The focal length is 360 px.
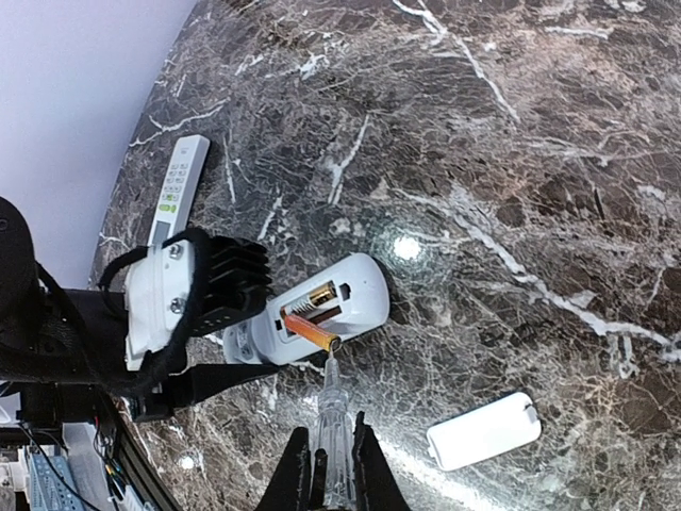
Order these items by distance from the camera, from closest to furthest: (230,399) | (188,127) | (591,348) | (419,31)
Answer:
1. (591,348)
2. (419,31)
3. (230,399)
4. (188,127)

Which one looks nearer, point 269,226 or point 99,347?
point 99,347

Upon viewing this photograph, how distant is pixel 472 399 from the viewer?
173 millimetres

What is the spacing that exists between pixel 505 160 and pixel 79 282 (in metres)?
0.673

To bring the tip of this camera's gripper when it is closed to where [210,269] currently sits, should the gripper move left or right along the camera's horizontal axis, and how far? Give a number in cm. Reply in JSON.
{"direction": "left", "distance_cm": 4.8}

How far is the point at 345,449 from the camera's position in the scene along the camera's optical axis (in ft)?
0.255

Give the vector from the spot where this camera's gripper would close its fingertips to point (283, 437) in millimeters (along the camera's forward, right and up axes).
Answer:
(148, -34, -79)

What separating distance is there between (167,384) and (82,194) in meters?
0.506

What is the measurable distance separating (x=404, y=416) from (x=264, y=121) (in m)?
0.269

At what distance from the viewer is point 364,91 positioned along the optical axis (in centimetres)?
25.3

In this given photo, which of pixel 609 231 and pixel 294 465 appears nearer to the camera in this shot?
pixel 294 465

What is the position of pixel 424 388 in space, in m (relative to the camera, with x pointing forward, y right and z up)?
(0.191, 0.052, -0.074)

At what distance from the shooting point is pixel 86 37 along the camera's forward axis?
0.442m

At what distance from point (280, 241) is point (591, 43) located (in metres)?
0.259

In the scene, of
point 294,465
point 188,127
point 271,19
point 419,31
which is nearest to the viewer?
point 294,465

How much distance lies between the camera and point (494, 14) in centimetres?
19.8

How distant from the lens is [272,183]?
11.50 inches

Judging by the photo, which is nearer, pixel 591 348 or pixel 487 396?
pixel 591 348

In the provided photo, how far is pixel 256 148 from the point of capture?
315mm

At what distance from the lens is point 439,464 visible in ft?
0.565

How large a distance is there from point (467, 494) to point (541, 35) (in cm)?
27.9

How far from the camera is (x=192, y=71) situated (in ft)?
1.465

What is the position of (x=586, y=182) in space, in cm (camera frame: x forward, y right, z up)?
(15.5, 13.4, 3.8)

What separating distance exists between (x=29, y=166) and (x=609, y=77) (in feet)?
2.352

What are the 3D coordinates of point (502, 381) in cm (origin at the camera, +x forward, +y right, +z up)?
(16.6, 8.9, -6.5)

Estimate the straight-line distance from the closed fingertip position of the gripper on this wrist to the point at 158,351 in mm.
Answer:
104

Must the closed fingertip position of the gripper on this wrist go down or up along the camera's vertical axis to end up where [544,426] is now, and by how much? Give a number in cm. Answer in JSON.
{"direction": "down", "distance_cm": 3.3}
